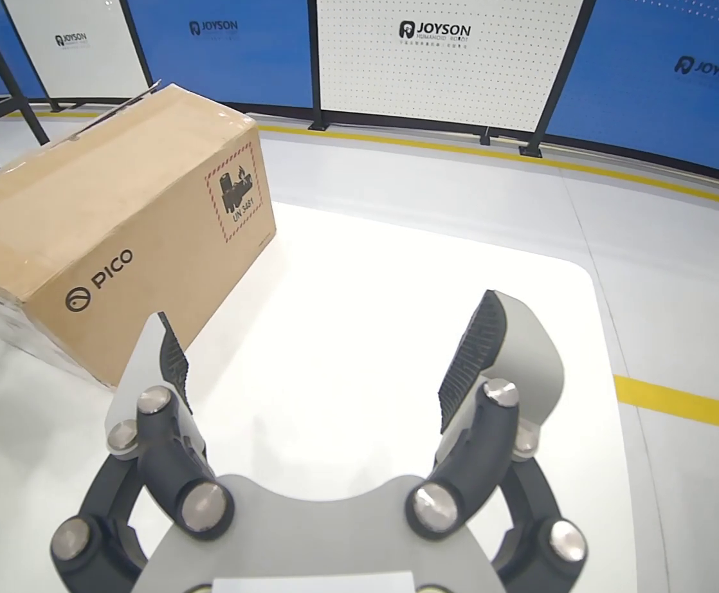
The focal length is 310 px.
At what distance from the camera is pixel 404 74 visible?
6.363 feet

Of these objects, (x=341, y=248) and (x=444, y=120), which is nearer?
(x=341, y=248)

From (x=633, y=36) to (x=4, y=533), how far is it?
263.5 centimetres

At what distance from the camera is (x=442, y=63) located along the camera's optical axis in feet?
6.050

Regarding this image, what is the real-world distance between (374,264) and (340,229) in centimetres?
8.8

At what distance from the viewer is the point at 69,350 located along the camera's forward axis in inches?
8.21

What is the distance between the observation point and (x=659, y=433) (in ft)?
2.899

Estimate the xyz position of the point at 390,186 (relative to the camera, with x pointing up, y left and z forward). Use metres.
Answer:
(0.570, -0.158, 1.677)

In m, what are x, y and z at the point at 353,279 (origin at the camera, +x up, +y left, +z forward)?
(0.016, 0.011, 0.411)

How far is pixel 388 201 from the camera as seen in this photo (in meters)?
1.585

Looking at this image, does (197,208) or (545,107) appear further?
(545,107)

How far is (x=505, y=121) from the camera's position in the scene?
1984mm

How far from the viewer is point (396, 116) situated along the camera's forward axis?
2.151m

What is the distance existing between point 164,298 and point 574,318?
1.489ft

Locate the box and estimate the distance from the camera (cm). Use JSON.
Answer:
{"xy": [100, 225], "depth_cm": 20.8}

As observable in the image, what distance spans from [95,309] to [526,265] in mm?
484

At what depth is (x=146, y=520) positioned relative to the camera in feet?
0.750

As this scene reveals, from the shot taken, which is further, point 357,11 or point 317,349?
point 357,11
